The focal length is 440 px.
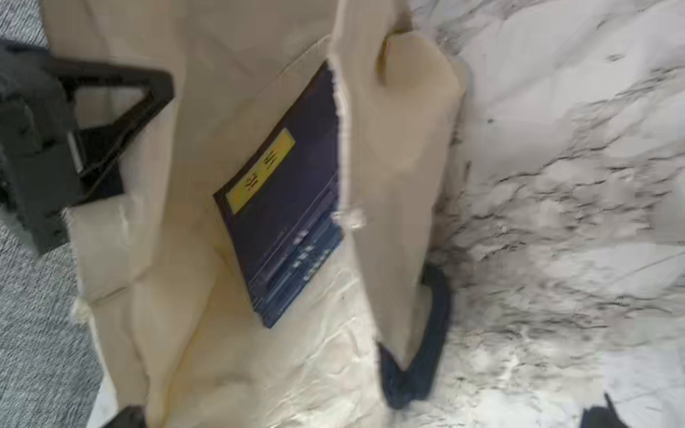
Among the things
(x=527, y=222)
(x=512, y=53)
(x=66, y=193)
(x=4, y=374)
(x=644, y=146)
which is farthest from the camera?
(x=4, y=374)

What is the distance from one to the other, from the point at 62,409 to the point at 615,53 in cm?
83.1

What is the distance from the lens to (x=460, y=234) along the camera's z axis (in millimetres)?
315

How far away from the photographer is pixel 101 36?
237 millimetres

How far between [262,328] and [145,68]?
21.1cm

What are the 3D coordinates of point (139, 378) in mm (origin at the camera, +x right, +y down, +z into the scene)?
(-124, 93, 285)

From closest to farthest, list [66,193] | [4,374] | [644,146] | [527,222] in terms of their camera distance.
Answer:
[66,193], [644,146], [527,222], [4,374]

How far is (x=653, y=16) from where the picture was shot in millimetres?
257

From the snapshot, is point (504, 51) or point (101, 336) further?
point (504, 51)

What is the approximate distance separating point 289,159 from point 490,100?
17.1cm

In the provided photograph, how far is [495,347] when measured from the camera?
27.1 centimetres

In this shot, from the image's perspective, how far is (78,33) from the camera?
0.229 metres

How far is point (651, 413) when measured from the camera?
20.5 cm

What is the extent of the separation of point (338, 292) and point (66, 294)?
56.6 cm

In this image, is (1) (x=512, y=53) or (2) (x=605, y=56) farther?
(1) (x=512, y=53)

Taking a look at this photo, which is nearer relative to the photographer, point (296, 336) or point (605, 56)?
point (605, 56)

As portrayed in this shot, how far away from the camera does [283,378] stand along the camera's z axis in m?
0.340

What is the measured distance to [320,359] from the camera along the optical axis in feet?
1.085

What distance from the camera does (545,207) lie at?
27.3 cm

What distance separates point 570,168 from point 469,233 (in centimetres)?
7.7

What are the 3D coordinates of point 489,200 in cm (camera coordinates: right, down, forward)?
(10.4, -1.0, 30.5)

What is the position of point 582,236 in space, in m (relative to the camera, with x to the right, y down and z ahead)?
(0.141, 0.012, 0.251)

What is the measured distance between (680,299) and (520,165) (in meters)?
0.119
